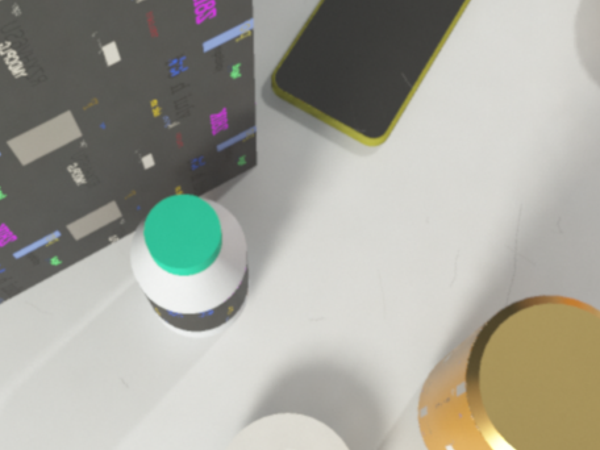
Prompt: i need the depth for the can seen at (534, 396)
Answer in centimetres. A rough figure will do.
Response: Its depth is about 33cm.

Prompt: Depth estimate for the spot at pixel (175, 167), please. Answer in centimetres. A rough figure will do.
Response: Approximately 43cm.

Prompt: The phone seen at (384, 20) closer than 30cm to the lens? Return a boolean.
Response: False

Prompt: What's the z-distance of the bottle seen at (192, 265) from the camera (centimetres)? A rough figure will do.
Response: Depth: 37cm.

